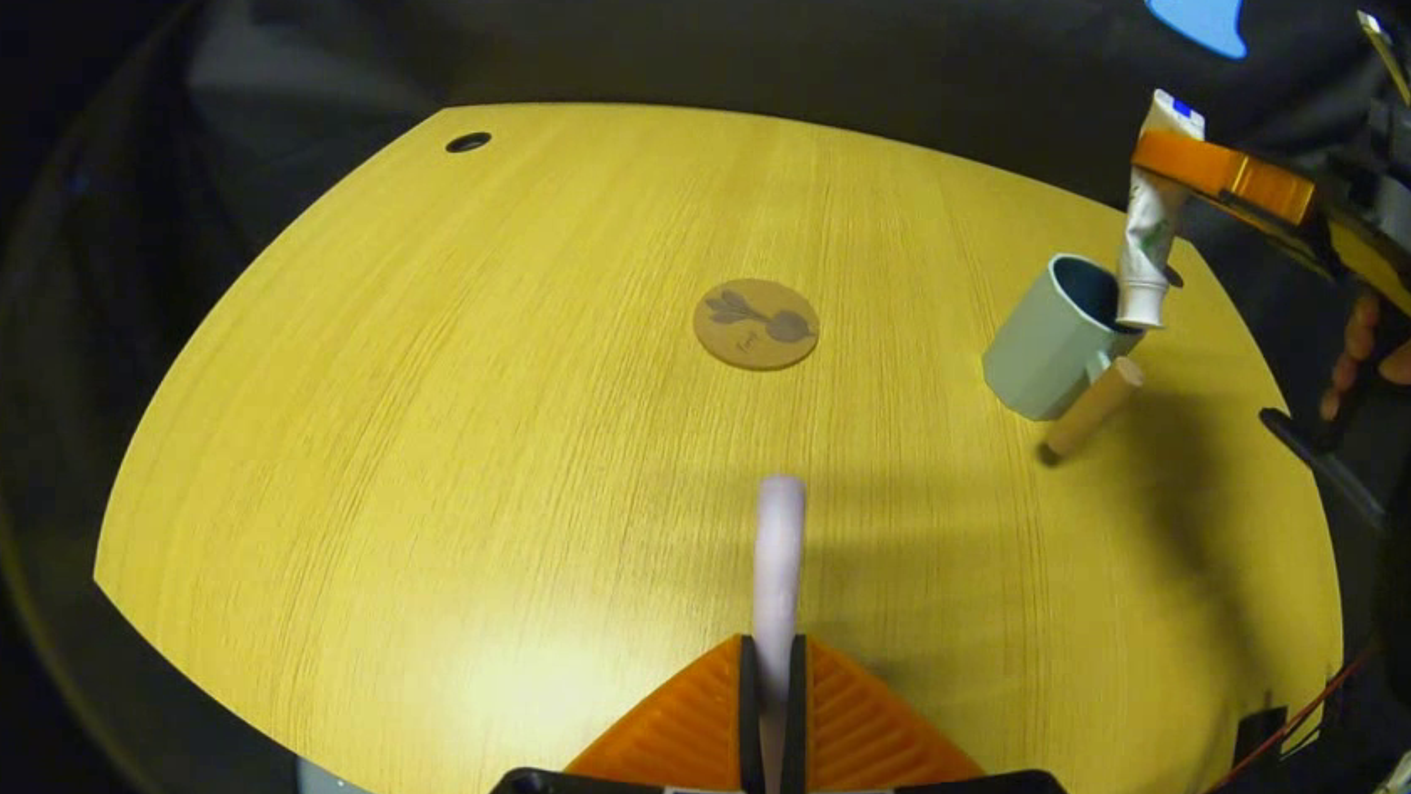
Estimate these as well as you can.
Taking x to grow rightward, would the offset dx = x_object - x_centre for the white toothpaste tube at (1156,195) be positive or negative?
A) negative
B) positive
B
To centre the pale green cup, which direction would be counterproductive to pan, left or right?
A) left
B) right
A
